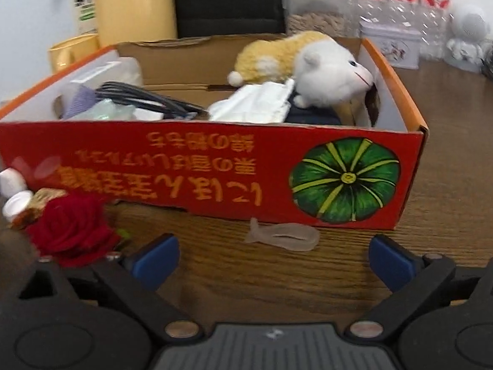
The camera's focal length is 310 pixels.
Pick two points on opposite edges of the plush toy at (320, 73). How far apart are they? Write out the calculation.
Actual size ≈ 6.2 cm
Endpoints: (293, 74), (369, 72)
Size in pixels = √((369 - 293)² + (74 - 72)²) = 76 px
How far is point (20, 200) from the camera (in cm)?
19.0
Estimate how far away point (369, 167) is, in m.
0.156
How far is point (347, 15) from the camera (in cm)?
46.9
